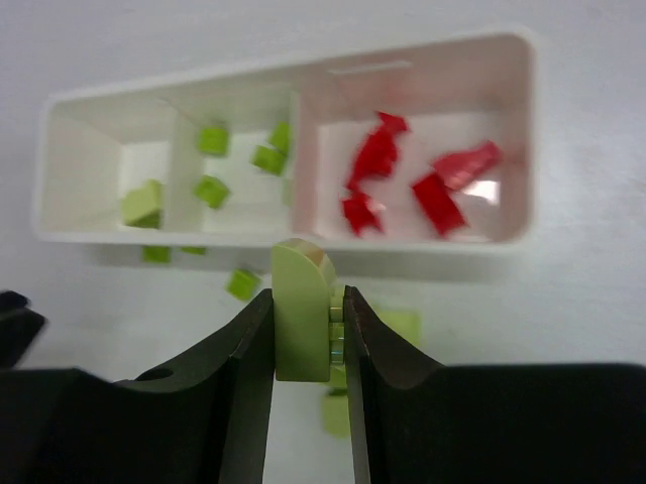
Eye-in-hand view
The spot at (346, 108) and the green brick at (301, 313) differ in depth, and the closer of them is the green brick at (301, 313).
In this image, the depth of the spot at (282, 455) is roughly 25.2 centimeters.
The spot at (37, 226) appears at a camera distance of 25.5 centimeters.
